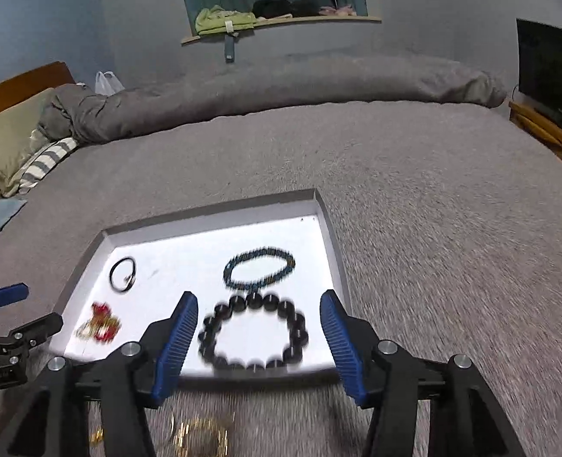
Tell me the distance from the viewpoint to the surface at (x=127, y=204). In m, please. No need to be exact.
0.41 meters
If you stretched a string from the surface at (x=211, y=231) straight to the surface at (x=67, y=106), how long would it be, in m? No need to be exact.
1.05 meters
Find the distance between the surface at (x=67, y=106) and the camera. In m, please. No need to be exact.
0.75 meters
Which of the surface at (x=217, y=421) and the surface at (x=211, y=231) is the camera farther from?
the surface at (x=211, y=231)
